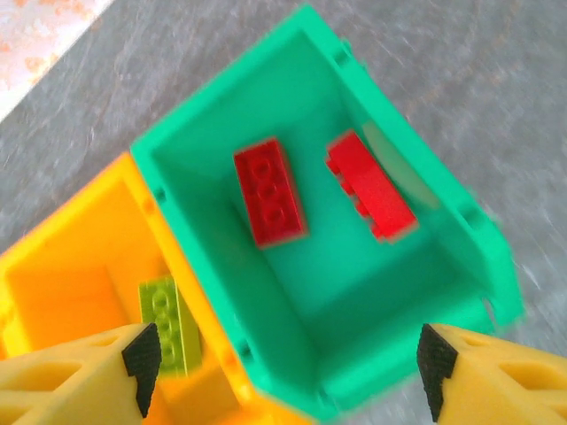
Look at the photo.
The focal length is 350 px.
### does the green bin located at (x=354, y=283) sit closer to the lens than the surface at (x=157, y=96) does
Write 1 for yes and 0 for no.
1

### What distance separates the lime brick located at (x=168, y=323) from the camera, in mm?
233 millimeters

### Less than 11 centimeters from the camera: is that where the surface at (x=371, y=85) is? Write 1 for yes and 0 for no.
0

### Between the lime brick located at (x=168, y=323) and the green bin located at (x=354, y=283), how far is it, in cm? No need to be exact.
13 centimeters

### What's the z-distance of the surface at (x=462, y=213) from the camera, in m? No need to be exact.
0.14 meters

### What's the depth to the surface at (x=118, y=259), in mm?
271 millimeters

